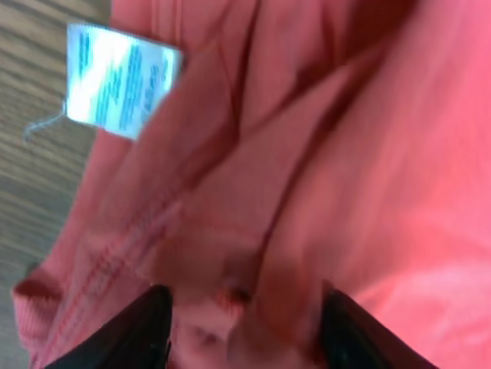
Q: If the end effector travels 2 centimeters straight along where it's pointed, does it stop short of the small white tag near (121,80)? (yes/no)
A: Yes
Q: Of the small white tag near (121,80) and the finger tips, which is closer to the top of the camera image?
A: The small white tag near (121,80)
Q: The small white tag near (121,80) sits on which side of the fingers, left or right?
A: left
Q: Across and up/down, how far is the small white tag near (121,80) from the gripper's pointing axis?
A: 4.2 centimeters to the left and 5.5 centimeters up
